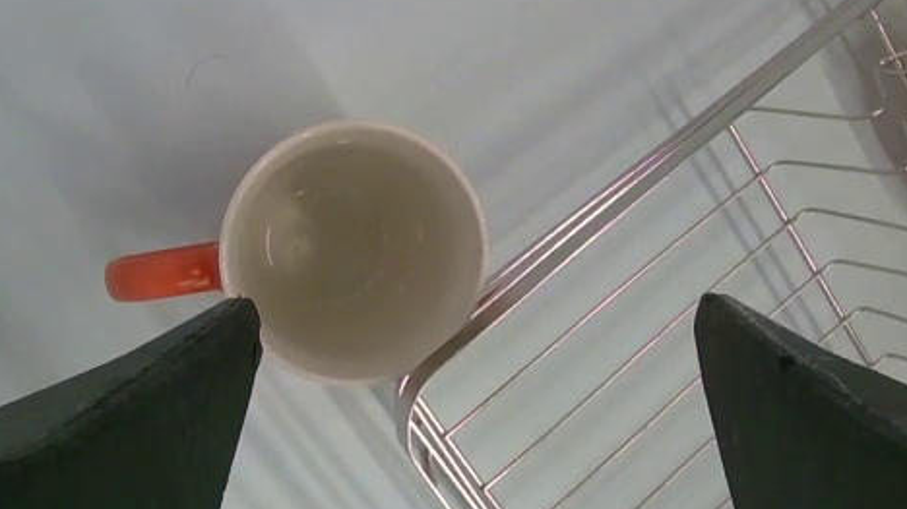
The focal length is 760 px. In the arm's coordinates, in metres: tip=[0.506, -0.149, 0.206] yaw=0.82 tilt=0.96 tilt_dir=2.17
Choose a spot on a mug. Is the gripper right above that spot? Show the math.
Mug: at (355, 250)
Going straight down, the gripper lands at: (356, 284)
Offset right in the image ≈ 0.000 m
Offset up in the image ≈ 0.014 m
Image right, in the arm's axes = (cos(yaw), sin(yaw)) = (cos(0.82), sin(0.82)) = (0.682, 0.731)
Image up, in the arm's axes = (-sin(yaw), cos(yaw)) = (-0.731, 0.682)
Move = offset right × image right + offset up × image up = 0.000 × (0.682, 0.731) + 0.014 × (-0.731, 0.682) = (-0.010, 0.010) m
Target = tip + move = (0.506, -0.149) + (-0.010, 0.010) = (0.496, -0.139) m
Length of the move = √((-0.010)² + 0.010²) = 0.014 m
Lined up (within 0.02 m)? 0.014 < 0.02, so yes
